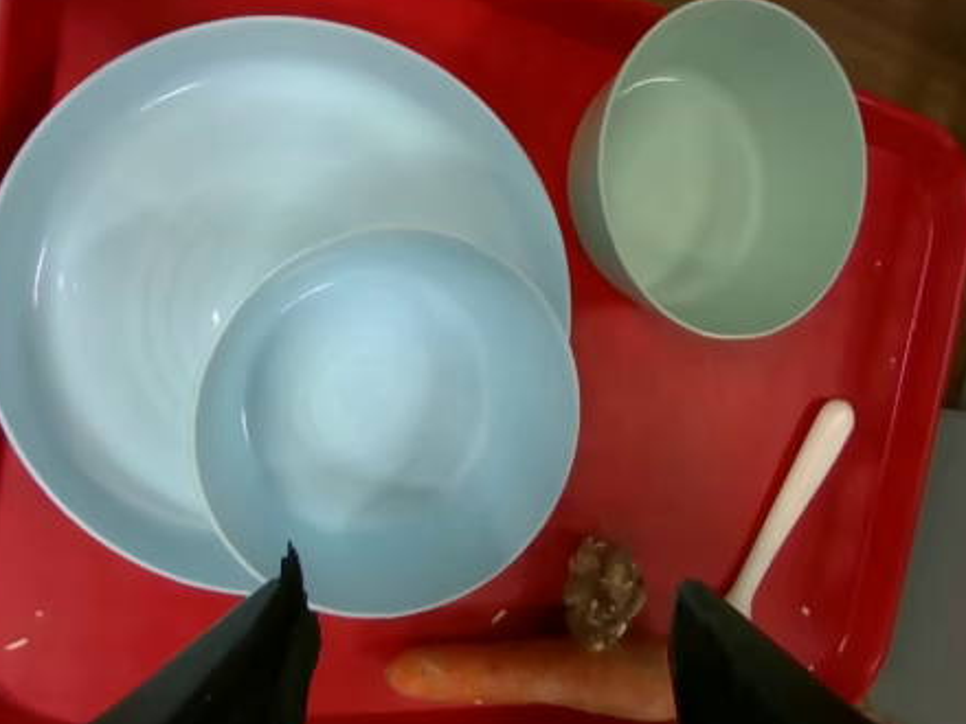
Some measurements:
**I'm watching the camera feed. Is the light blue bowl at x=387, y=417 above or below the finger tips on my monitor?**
The light blue bowl at x=387, y=417 appears above the finger tips in the frame.

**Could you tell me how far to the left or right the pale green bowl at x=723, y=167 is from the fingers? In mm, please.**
That's 100 mm right.

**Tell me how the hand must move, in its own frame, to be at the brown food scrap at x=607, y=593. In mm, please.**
Move 47 mm right, 138 mm down and 147 mm forward.

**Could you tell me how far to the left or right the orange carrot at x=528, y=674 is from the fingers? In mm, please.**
That's 14 mm right.

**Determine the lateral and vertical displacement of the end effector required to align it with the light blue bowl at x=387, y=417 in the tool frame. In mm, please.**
The alignment correction needed for the light blue bowl at x=387, y=417 in the end effector's frame is 38 mm left and 61 mm down.

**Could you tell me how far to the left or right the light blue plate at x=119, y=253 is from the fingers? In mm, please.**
That's 117 mm left.

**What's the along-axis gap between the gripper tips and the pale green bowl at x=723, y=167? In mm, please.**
Estimated 243 mm.

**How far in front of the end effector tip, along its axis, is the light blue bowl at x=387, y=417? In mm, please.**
Around 156 mm forward.

